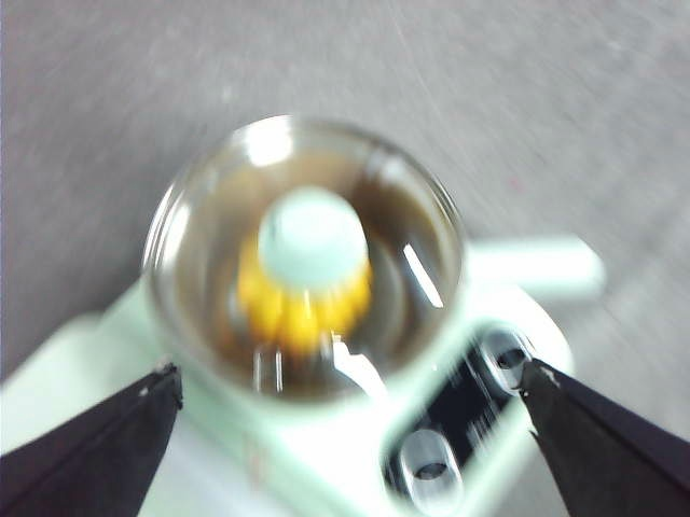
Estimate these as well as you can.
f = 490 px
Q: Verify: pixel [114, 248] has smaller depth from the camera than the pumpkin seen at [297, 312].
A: No.
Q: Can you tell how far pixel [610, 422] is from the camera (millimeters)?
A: Roughly 87 mm.
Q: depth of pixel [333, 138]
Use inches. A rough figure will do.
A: Roughly 10 in.
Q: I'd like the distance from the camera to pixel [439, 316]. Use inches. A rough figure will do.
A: Roughly 10 in.
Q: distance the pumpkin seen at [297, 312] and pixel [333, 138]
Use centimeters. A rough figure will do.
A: Roughly 10 cm.
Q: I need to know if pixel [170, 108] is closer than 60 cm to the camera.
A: Yes.
